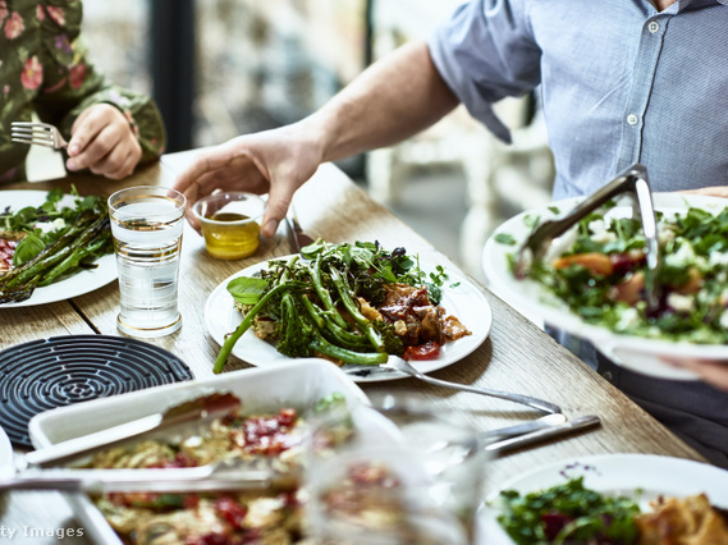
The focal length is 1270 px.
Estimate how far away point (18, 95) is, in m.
1.520
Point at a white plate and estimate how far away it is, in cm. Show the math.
Pixel: (269, 355)
Edge pixels: (207, 326), (489, 326)
Span in pixels = 489 - 207 = 282 px
True span ≈ 27.0 cm
Depth = focal length × true span / span in pixels = 1270 × 27.0 / 282 = 121.6 cm
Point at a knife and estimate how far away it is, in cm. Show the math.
Pixel: (543, 435)
Edge pixels: (486, 450), (600, 418)
Span in pixels = √((600 - 486)² + (450 - 418)²) = 118 px
True span ≈ 10.0 cm
Depth = focal length × true span / span in pixels = 1270 × 10.0 / 118 = 107.6 cm
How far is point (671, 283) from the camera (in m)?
0.995
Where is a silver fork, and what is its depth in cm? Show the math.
Pixel: (422, 376)
Edge pixels: (346, 366), (561, 410)
Span in pixels = √((561 - 346)² + (410 - 366)²) = 219 px
True span ≈ 19.5 cm
Depth = focal length × true span / span in pixels = 1270 × 19.5 / 219 = 113.1 cm
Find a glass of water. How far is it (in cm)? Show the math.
Pixel: (147, 257)
Edge pixels: (146, 187), (149, 337)
Span in pixels = √((149 - 146)² + (337 - 187)²) = 150 px
True span ≈ 14.0 cm
Depth = focal length × true span / span in pixels = 1270 × 14.0 / 150 = 118.5 cm
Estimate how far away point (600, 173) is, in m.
1.448
